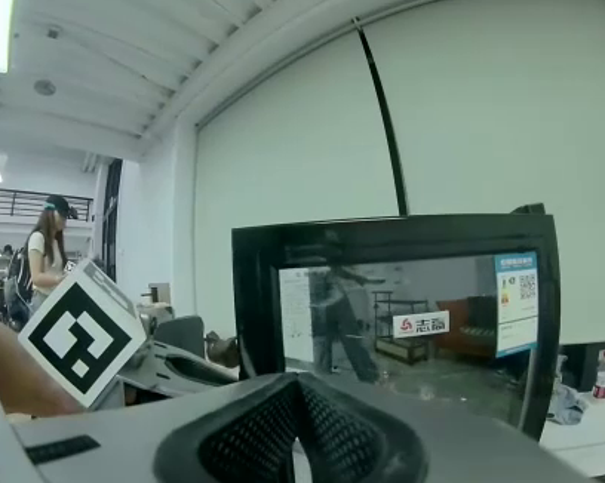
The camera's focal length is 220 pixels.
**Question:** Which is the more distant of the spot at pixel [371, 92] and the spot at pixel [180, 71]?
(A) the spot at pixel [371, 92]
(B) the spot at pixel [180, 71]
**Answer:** B

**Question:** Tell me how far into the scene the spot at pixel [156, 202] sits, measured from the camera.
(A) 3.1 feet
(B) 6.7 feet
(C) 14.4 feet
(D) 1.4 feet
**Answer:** B

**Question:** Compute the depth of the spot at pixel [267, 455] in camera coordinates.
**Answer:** 0.2 feet

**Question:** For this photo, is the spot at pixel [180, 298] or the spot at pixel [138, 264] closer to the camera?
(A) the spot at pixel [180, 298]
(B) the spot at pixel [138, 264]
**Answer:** A

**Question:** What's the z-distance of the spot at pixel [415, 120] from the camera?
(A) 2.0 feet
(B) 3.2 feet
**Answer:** B

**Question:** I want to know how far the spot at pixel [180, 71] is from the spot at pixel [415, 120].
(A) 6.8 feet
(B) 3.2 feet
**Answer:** A

